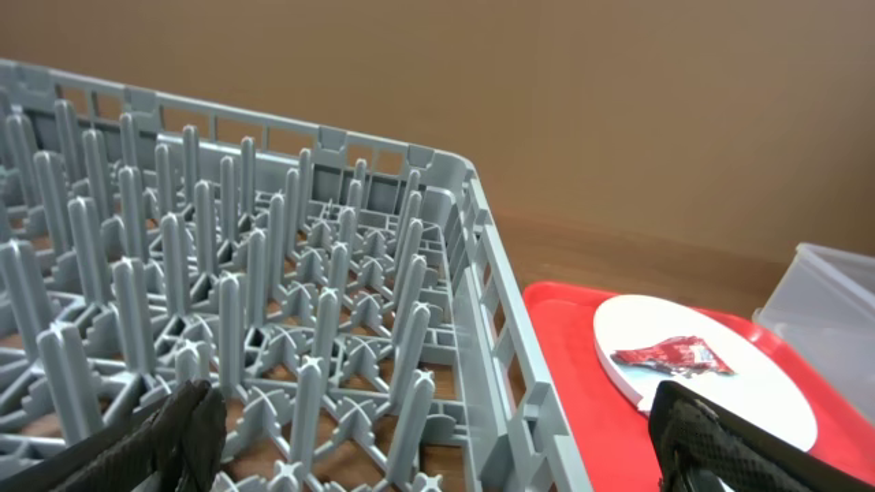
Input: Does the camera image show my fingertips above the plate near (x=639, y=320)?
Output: no
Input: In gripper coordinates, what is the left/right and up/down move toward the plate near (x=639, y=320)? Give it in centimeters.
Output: right: 20.2 cm; down: 19.0 cm
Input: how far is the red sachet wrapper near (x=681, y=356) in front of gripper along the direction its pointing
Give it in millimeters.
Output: 245 mm
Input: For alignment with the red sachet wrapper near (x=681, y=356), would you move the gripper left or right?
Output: right
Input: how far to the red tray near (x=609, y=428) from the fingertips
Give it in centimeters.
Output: 28.3 cm
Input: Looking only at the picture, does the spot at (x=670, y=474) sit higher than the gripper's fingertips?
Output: no
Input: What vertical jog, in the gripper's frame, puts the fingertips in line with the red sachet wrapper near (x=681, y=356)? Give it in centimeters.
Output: down: 19.2 cm
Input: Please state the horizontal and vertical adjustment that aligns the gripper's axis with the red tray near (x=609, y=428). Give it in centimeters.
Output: right: 12.7 cm; down: 19.2 cm
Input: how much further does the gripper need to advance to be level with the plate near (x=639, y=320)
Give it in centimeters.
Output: 29.7 cm
